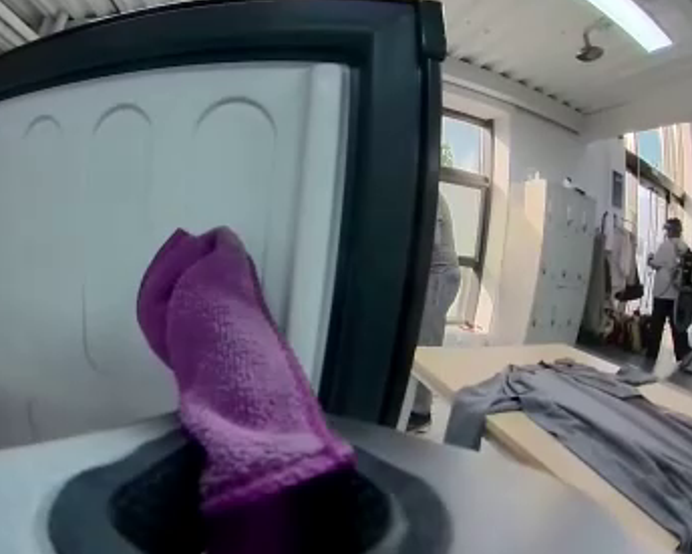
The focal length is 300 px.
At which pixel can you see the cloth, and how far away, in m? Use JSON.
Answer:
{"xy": [224, 375], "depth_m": 0.081}

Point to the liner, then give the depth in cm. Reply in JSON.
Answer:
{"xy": [85, 258], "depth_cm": 10.9}

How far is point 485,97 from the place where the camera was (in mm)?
2621

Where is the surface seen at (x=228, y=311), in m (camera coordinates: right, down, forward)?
(-0.037, 0.011, 0.091)

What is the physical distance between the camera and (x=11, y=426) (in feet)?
0.39

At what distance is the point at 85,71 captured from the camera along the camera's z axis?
93mm

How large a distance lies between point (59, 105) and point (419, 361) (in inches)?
44.27

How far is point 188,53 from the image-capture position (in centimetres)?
9.8

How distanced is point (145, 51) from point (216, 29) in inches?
1.36

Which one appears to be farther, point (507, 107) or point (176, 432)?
point (507, 107)

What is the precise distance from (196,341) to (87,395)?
10.3 centimetres

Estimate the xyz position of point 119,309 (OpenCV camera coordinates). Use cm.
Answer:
(-10.2, 1.6, 11.3)

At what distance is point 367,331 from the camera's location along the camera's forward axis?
4.72 inches

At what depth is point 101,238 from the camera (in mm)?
108

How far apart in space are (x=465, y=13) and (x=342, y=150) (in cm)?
258.3

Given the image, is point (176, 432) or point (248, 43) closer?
point (176, 432)

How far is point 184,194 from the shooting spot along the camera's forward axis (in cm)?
10.7

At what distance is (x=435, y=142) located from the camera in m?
0.12

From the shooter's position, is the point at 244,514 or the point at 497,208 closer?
the point at 244,514
